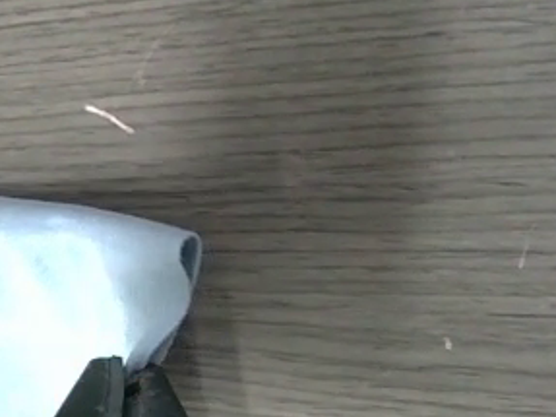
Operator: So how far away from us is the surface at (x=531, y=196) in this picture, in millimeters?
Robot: Roughly 136 mm.
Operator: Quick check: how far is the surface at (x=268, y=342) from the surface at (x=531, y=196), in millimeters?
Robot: Roughly 52 mm.
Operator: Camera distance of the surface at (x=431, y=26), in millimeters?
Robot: Roughly 130 mm.
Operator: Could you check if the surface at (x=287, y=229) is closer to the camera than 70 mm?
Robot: No.
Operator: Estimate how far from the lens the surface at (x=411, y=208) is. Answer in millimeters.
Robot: Roughly 141 mm.
